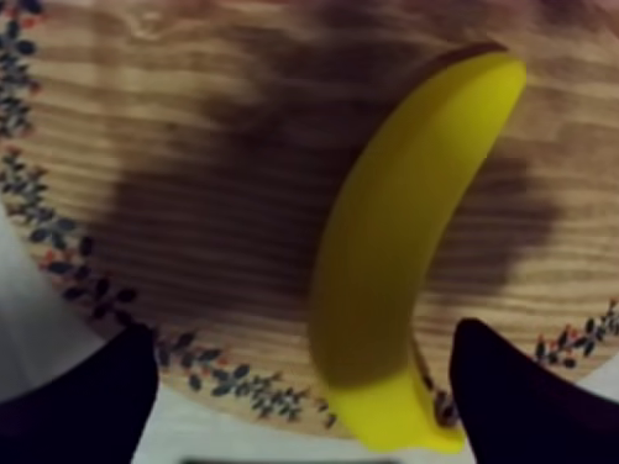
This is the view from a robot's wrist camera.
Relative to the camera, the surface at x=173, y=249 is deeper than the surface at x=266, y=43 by 2.1cm.
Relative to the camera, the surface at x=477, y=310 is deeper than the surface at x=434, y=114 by 5.2cm.
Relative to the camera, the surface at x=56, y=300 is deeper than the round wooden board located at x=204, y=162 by 2.2cm.
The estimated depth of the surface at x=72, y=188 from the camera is 14.2cm.
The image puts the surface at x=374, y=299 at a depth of 12.8cm.
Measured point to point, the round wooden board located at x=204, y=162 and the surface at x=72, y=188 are 4.5cm apart.
